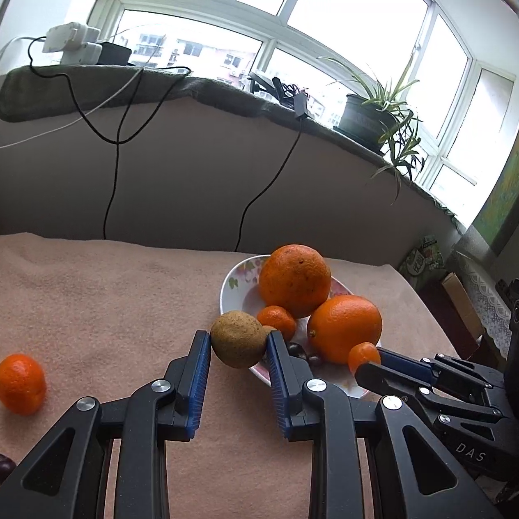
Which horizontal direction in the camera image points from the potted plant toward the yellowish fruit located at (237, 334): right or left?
Left.
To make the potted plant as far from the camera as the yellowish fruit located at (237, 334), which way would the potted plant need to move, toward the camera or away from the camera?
Toward the camera.
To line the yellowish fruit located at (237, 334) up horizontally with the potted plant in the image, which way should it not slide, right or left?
Left.
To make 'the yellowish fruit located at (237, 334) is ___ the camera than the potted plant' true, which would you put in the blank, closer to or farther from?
Closer to.
